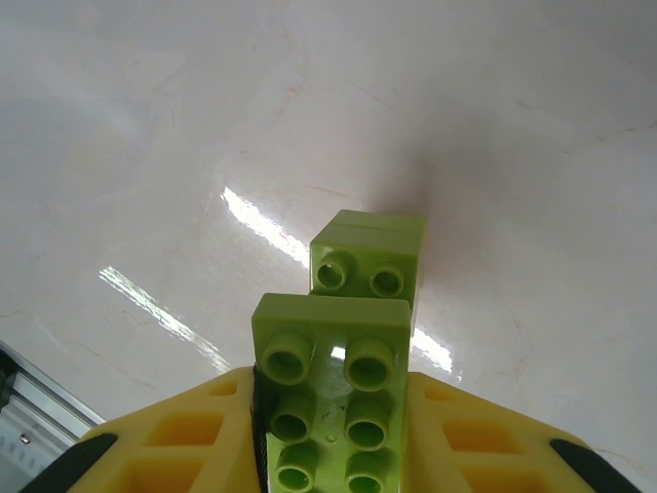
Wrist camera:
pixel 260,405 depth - 74 millimeters
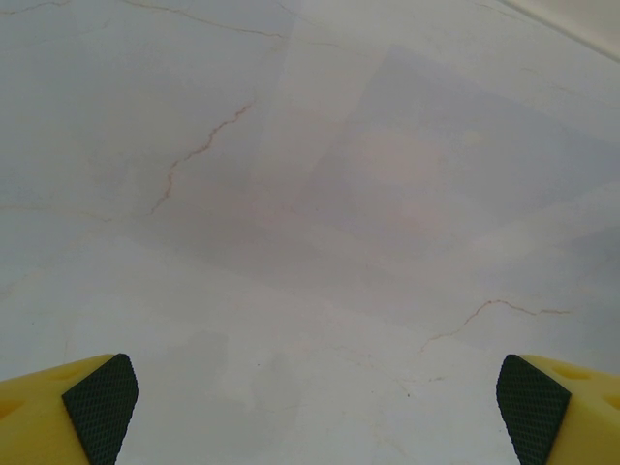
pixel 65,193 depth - 203 millimeters
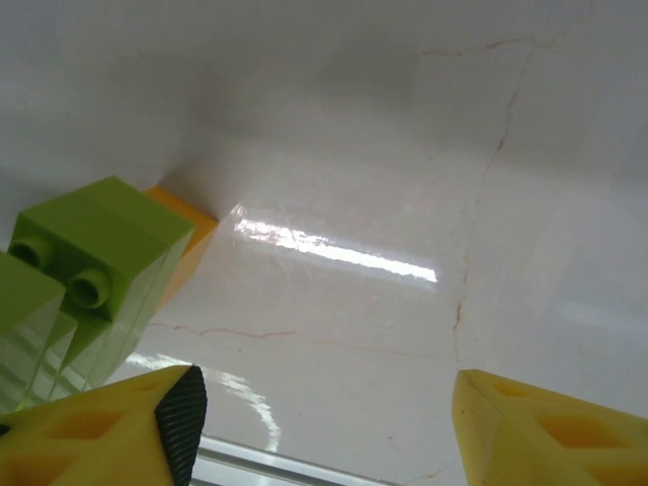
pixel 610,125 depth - 141 millimeters
